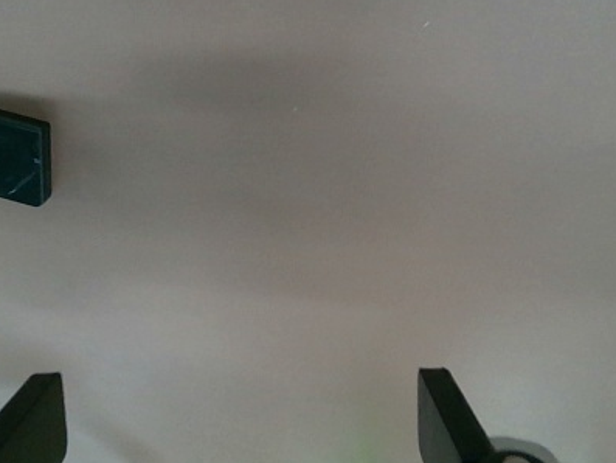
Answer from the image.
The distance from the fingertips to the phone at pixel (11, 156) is 16.7in.
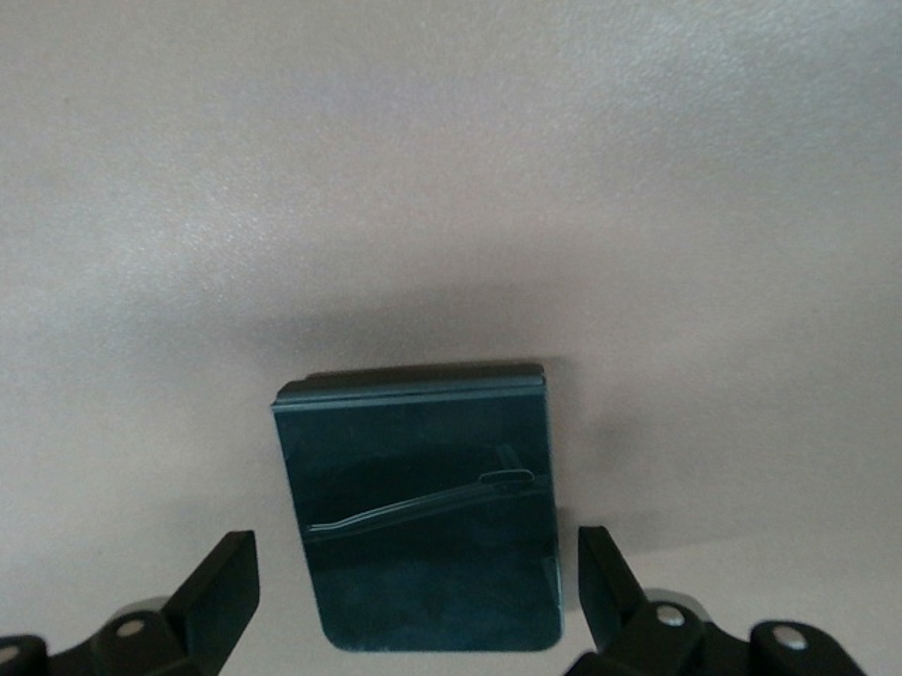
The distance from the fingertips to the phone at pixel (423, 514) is 1.3in.
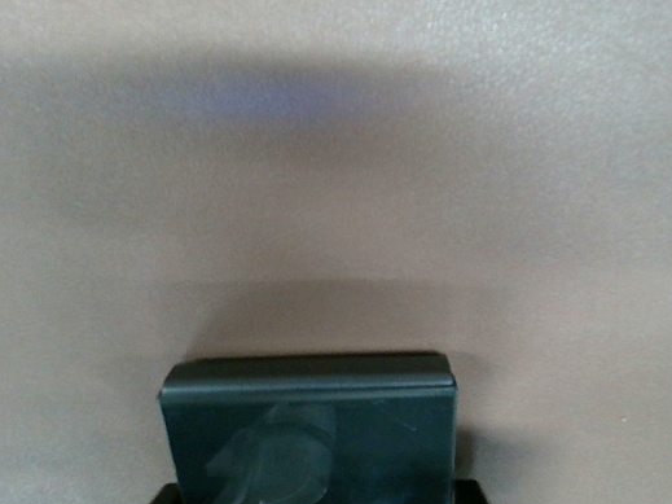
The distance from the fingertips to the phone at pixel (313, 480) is 1.6in.
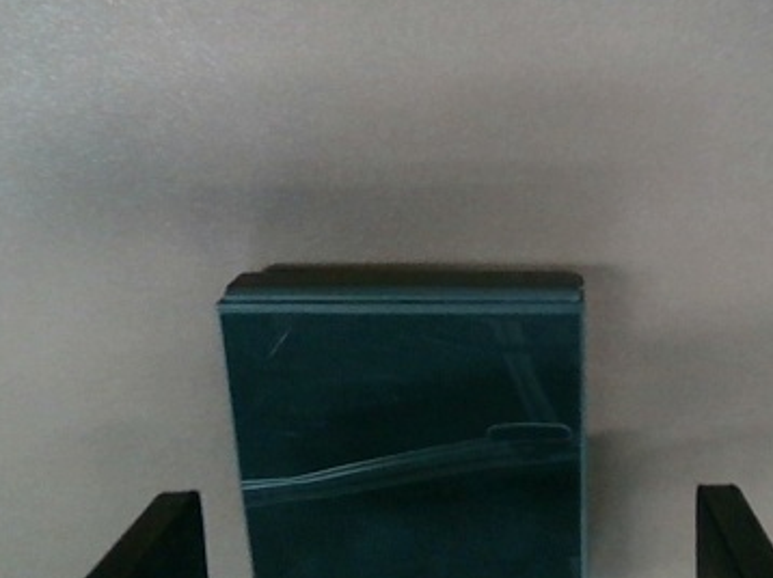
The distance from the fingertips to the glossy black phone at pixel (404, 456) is 0.7in.
